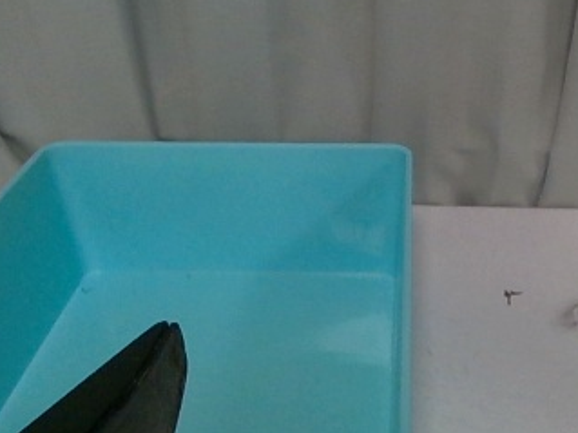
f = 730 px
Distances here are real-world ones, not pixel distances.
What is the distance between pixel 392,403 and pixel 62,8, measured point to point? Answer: 33.6 cm
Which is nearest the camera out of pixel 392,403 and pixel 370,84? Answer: Pixel 392,403
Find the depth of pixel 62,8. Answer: 50.4 cm
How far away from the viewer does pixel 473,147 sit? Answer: 54.8 cm
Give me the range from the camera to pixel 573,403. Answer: 41.3 cm
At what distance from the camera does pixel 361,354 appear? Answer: 45.7 cm
